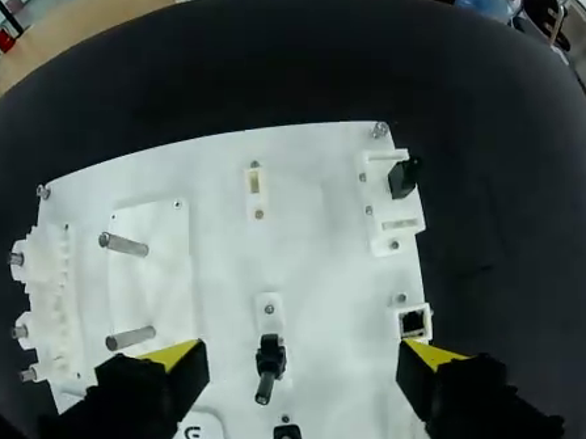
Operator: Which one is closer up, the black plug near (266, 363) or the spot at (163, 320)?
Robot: black plug near (266, 363)
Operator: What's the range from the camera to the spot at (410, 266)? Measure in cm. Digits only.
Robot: 15.3
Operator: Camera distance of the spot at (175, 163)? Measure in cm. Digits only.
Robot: 17.4
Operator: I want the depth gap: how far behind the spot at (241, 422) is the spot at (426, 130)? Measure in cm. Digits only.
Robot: 5.5
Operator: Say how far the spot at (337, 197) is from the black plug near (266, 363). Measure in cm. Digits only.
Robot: 10.2
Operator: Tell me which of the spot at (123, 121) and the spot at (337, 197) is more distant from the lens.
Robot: spot at (123, 121)
